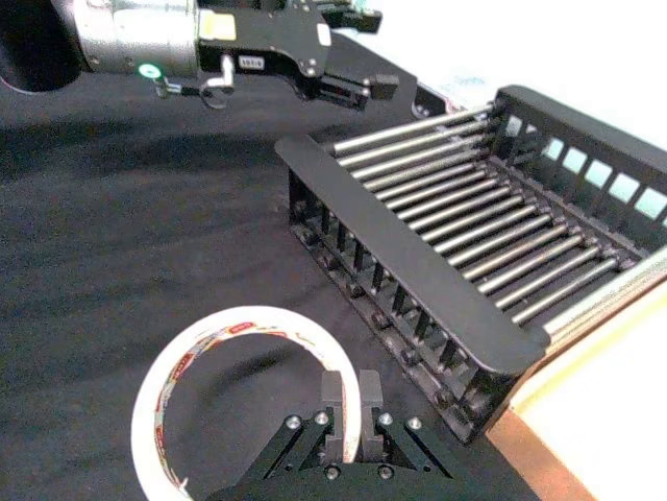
For the spot at pixel (254, 217) and the spot at pixel (335, 55), whose distance to the camera is larger?
That's the spot at pixel (335, 55).

Is the spot at pixel (287, 409) nearer to the camera than the spot at pixel (295, 241), or the other way round?
The spot at pixel (287, 409) is nearer.

How far is the spot at pixel (224, 188) from me, looking through this camera? Report lengths in centimetres. Round it.
Looks like 40 centimeters.

Estimate the true distance between the spot at pixel (83, 26) and the spot at pixel (295, 241). Report lengths in centimetres. Round it.
Best guess: 22 centimeters.

Is the spot at pixel (49, 196) further away from the camera than the spot at pixel (83, 26)? Write 1 for yes and 0 for no.
1

Distance between the spot at pixel (254, 217) and the spot at pixel (287, 409) please
Report lengths in centimetres. Round it.
18 centimeters or so.

